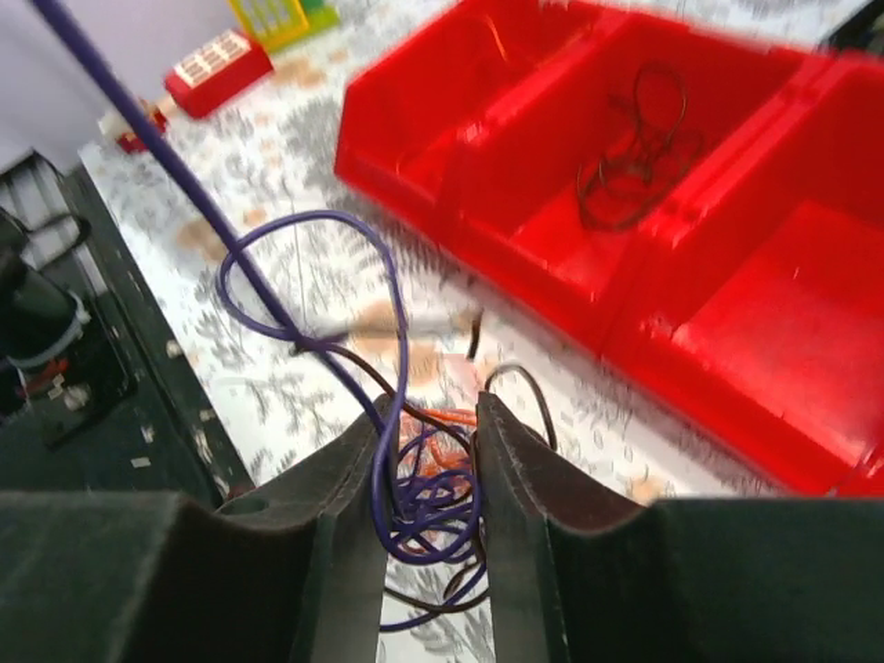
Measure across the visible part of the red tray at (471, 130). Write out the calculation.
Real size ≈ 17.5 cm
Edges: (569, 334), (769, 47)
Size in the image = sqrt((769 - 569)^2 + (334 - 47)^2) = 350 px
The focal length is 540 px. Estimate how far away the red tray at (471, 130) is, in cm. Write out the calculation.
Distance from the camera = focal length * real size / size in the image = 540 * 17.5 / 350 = 27.0 cm
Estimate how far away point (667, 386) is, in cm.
23.9
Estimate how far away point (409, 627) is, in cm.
24.6
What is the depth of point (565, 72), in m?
0.302
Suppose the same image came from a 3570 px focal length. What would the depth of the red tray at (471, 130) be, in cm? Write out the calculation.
Distance from the camera = focal length * real size / size in the image = 3570 * 17.5 / 350 = 178.5 cm
